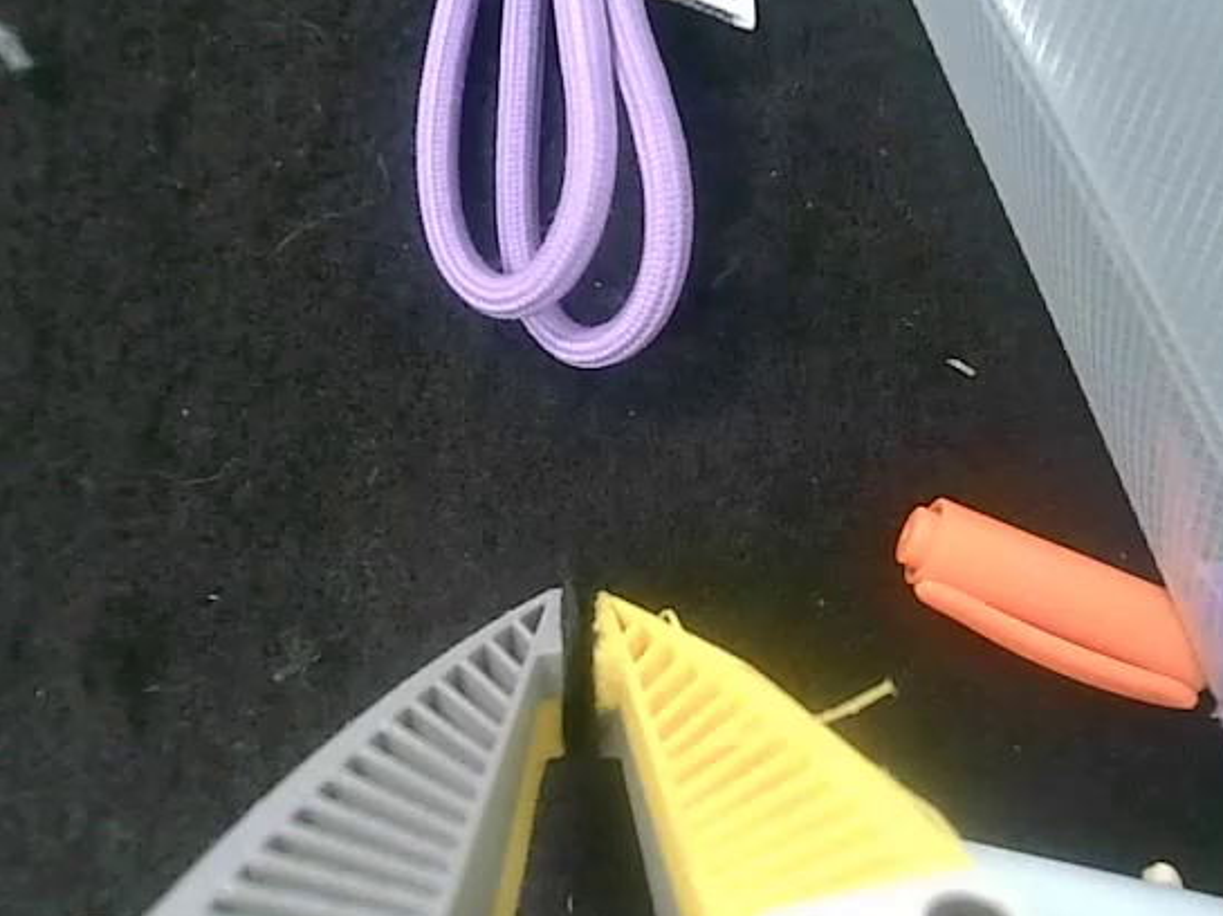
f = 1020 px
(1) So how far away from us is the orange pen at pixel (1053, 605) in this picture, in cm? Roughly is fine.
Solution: 13
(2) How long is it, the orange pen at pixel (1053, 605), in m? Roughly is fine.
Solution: 0.04
